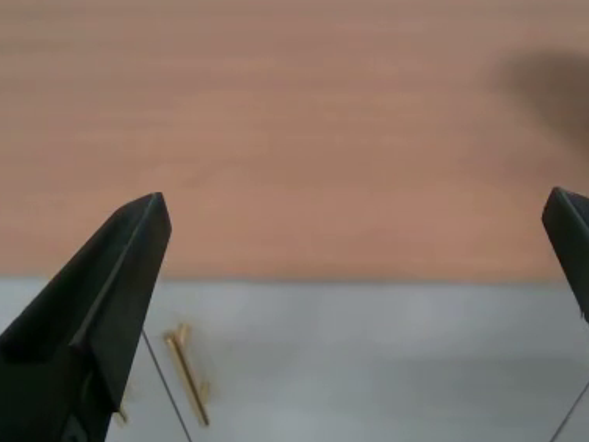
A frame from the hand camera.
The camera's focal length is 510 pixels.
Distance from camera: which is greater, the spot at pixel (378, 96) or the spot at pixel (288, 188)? The spot at pixel (378, 96).
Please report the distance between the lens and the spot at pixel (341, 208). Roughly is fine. 15in.
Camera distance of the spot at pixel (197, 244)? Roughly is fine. 14in.
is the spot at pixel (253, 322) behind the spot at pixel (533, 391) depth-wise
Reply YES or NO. NO.
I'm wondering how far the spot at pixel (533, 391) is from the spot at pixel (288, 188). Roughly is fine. 12in.
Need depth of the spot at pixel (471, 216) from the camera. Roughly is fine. 14in.
